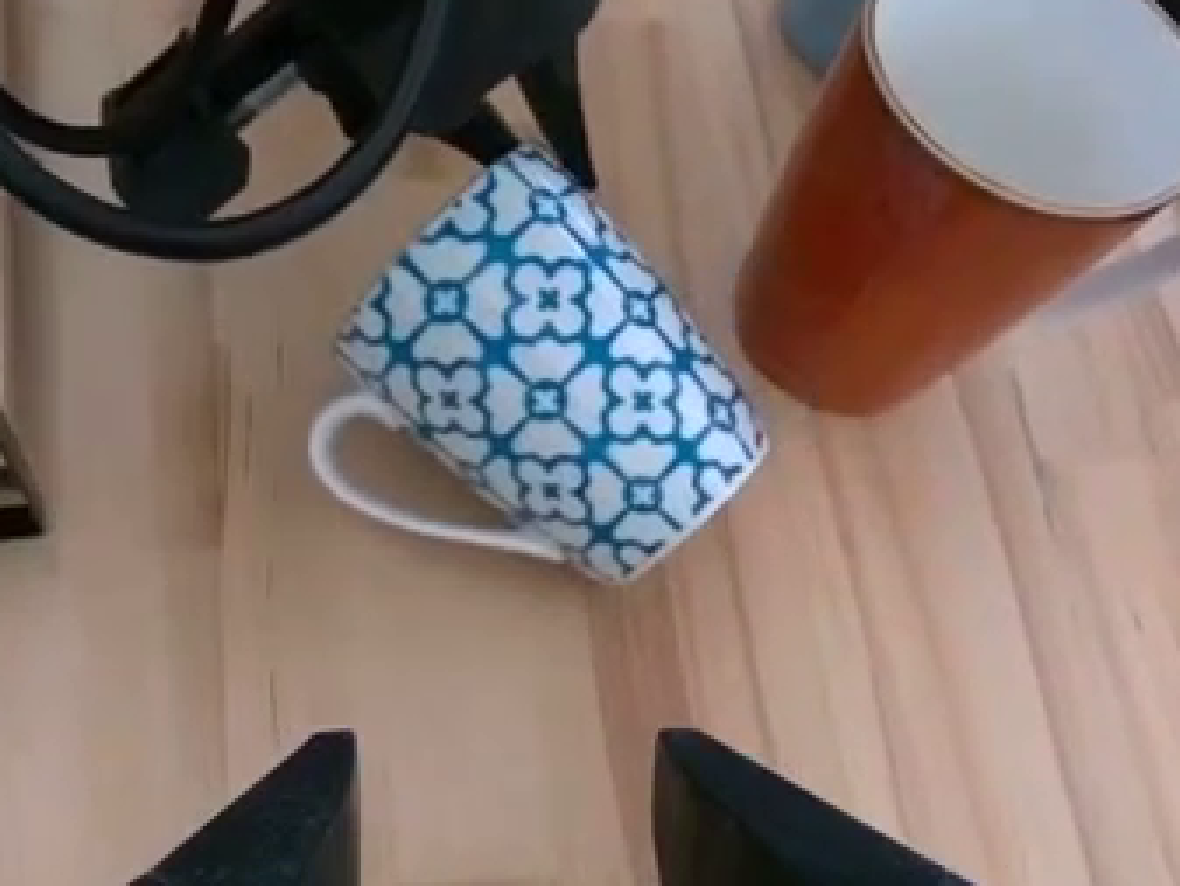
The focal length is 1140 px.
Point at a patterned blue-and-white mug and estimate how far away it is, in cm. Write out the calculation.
Pixel: (544, 362)
Edges: (387, 268), (669, 550)
Size in pixels = sqrt((669 - 387)**2 + (550 - 268)**2) = 399 px
Physical size ~ 11.0 cm
Distance = focal length * physical size / size in pixels = 1140 * 11.0 / 399 = 31.4 cm
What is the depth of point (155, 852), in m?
0.314
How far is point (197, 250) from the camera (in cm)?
21.7
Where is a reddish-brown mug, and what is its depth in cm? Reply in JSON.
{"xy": [978, 180], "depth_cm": 27.8}
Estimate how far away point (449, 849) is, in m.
0.323
